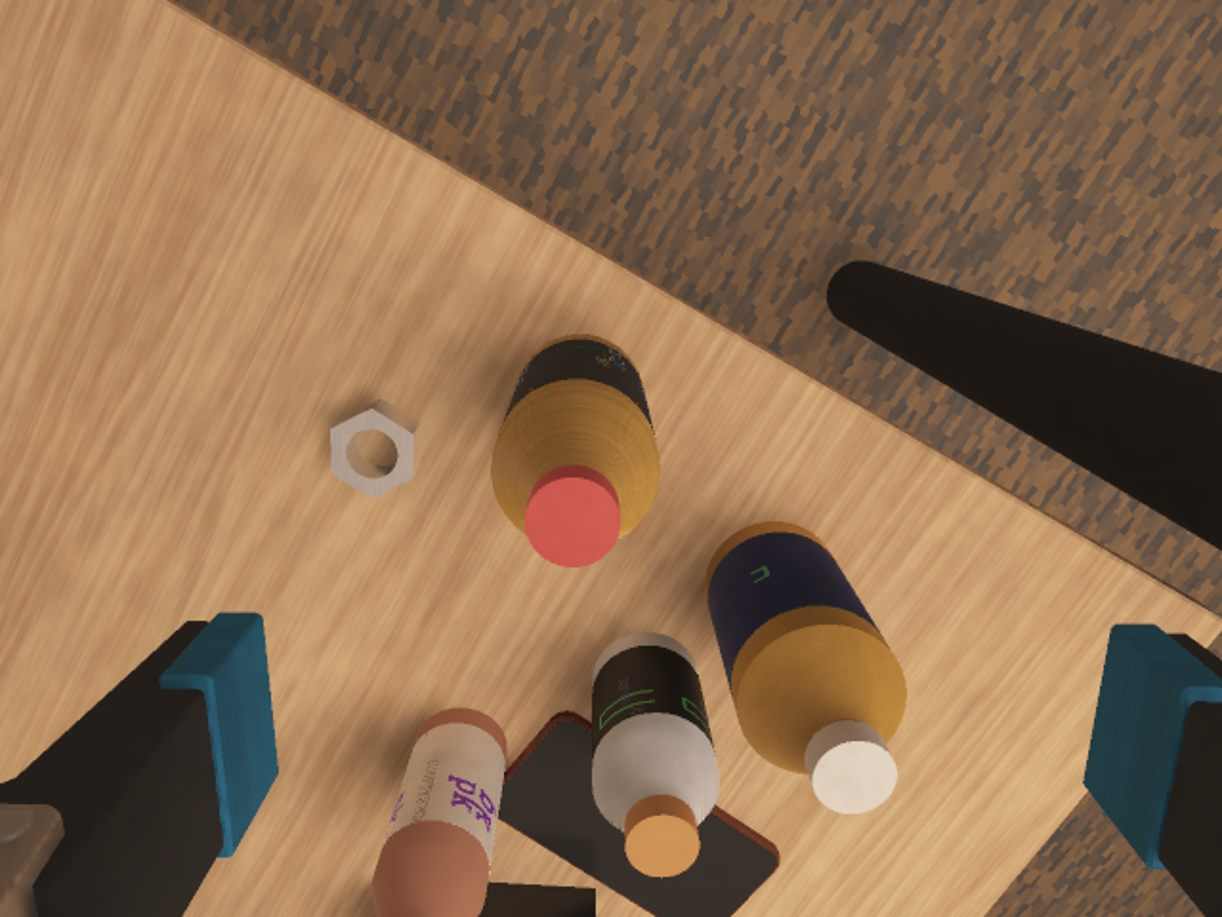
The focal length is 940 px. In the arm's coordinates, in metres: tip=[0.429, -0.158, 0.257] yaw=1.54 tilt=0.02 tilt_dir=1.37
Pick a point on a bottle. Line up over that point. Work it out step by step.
Bottle: at (577, 451)
Going straight down, the gripper lands at: (618, 317)
Error right in the image ≈ -0.017 m
Error up in the image ≈ -0.024 m
Image right, in the arm's axes = (cos(yaw), sin(yaw)) = (cos(1.54), sin(1.54)) = (0.031, 1.000)
Image up, in the arm's axes = (-sin(yaw), cos(yaw)) = (-1.000, 0.031)
Move = error right × image right + error up × image up = -0.017 × (0.031, 1.000) + (-0.024) × (-1.000, 0.031) = (0.023, -0.018) m
New position = tip + move = (0.429, -0.158) + (0.023, -0.018) = (0.452, -0.176) m
Distance to move = √(0.023² + (-0.018)²) = 0.029 m
Lined up before the move (within 0.02 m)? 0.029 ≥ 0.02, so no
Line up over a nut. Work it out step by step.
Nut: at (363, 469)
Going straight down, the gripper lands at: (618, 317)
Error right in the image ≈ -0.123 m
Error up in the image ≈ -0.074 m
Image right, in the arm's axes = (cos(yaw), sin(yaw)) = (cos(1.54), sin(1.54)) = (0.031, 1.000)
Image up, in the arm's axes = (-sin(yaw), cos(yaw)) = (-1.000, 0.031)
Move = error right × image right + error up × image up = -0.123 × (0.031, 1.000) + (-0.074) × (-1.000, 0.031) = (0.070, -0.125) m
New position = tip + move = (0.429, -0.158) + (0.070, -0.125) = (0.499, -0.283) m
Distance to move = √(0.070² + (-0.125)²) = 0.143 m
Lined up before the move (within 0.02 m)? 0.143 ≥ 0.02, so no
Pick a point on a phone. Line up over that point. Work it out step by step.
Phone: at (596, 849)
Going straight down, the gripper lands at: (618, 317)
Error right in the image ≈ -0.007 m
Error up in the image ≈ -0.295 m
Image right, in the arm's axes = (cos(yaw), sin(yaw)) = (cos(1.54), sin(1.54)) = (0.031, 1.000)
Image up, in the arm's axes = (-sin(yaw), cos(yaw)) = (-1.000, 0.031)
Move = error right × image right + error up × image up = -0.007 × (0.031, 1.000) + (-0.295) × (-1.000, 0.031) = (0.295, -0.016) m
New position = tip + move = (0.429, -0.158) + (0.295, -0.016) = (0.724, -0.174) m
Distance to move = √(0.295² + (-0.016)²) = 0.295 m
Lined up before the move (within 0.02 m)? 0.295 ≥ 0.02, so no
